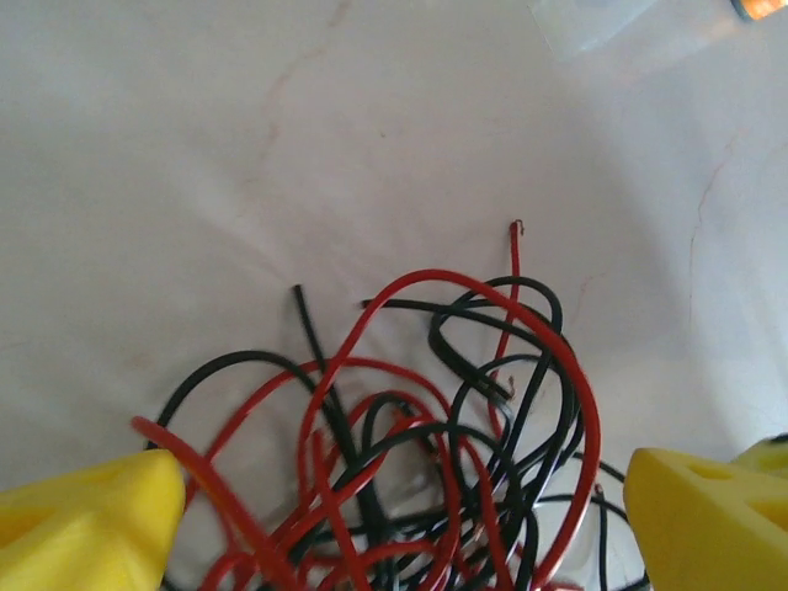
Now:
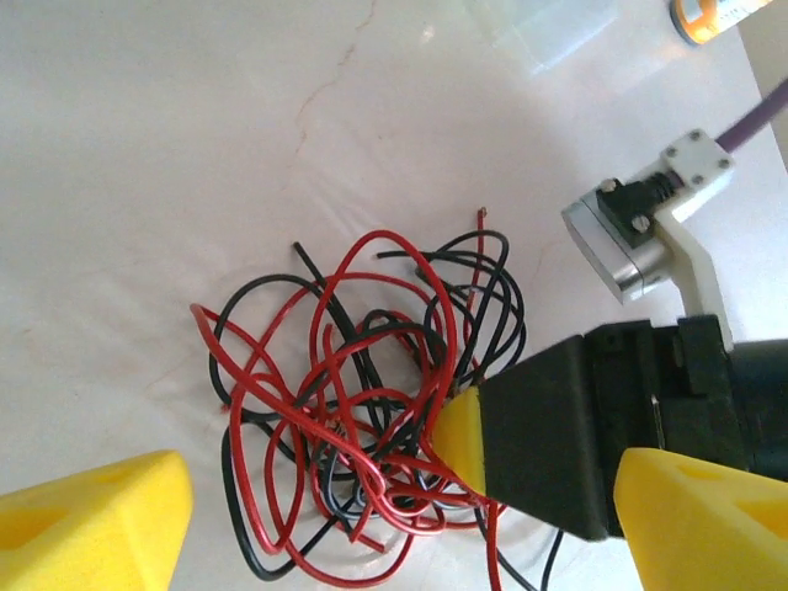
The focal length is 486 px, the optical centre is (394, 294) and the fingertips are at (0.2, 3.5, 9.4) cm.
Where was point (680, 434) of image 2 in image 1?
out of view
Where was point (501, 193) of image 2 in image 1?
[536, 204]
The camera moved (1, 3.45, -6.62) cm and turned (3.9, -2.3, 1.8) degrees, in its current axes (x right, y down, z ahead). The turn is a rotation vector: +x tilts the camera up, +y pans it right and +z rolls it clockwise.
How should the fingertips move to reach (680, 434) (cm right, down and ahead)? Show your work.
Same point in image 1: out of view, so can't triangulate
Depth ~ 13.1 cm
Right of the camera = (x - centre x) * depth / focal length = (680 - 394) * 13.1 / 486 = 7.7 cm
Down from the camera = (y - centre y) * depth / focal length = (434 - 294) * 13.1 / 486 = 3.8 cm
Offset = (right, down, depth) - fingertips = (7.7, 3.8, 13.1) - (0.2, 3.5, 9.4) = (7.5, 0.3, 3.7) cm
Between the fingers? no
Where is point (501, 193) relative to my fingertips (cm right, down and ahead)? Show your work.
Same point in image 1: (536, 204)
Lens distortion: small
Without the rotation = (536, 204) rotated by (-3.9, 2.3, -1.8) degrees = (553, 232)
Disparity in x = 553 - 501 = 52 px
Pixels from centre = 553 - 394 = 159 px
Depth = (focal length * move right - pixels from centre * move ahead) / disparity = (486 * 1 - 159 * (-6.62)) / 52 = (486 - (-1052.58)) / 52 = 1538.58 / 52 = 29.6 cm
Right of the camera = (x - centre x) * depth / focal length = (501 - 394) * 29.6 / 486 = 6.5 cm
Down from the camera = (y - centre y) * depth / focal length = (193 - 294) * 29.6 / 486 = -6.2 cm
Offset = (right, down, depth) - fingertips = (6.5, -6.2, 29.6) - (0.2, 3.5, 9.4) = (6.3, -9.7, 20.2) cm
Between the fingers? no
